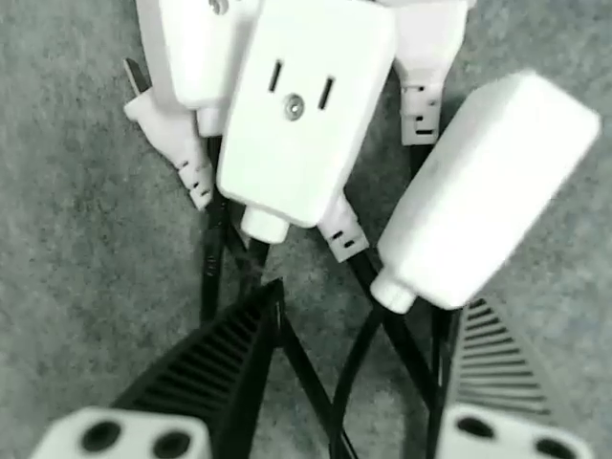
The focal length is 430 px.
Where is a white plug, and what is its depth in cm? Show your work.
Pixel: (519, 134)
Edge pixels: (396, 311), (554, 86)
Size in the image = sqrt((554 - 396)**2 + (311 - 86)**2) = 275 px
Physical size ~ 5.5 cm
Depth = focal length * physical size / size in the image = 430 * 5.5 / 275 = 8.6 cm
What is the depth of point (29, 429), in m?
0.171
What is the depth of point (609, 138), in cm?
10.0
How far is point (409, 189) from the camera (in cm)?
10.4
